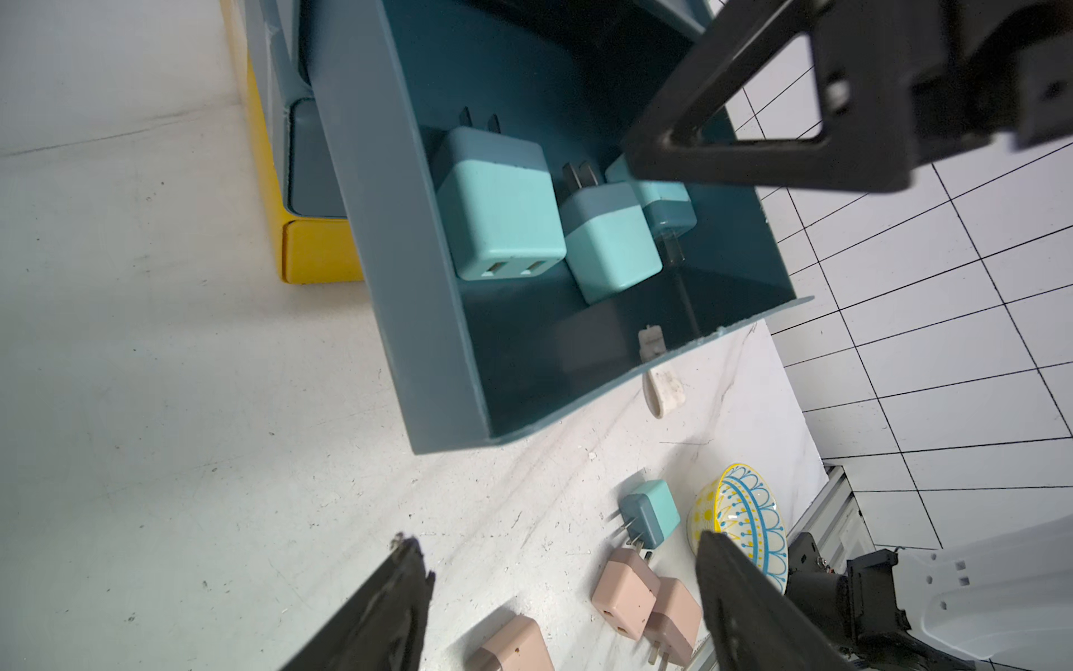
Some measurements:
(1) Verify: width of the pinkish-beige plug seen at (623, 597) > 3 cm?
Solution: yes
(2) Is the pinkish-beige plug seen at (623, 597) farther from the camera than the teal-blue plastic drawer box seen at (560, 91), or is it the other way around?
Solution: pinkish-beige plug
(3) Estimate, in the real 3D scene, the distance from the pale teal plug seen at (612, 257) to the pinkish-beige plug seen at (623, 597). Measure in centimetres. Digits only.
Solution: 25.8
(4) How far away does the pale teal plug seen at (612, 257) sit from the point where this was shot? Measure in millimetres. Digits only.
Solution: 161
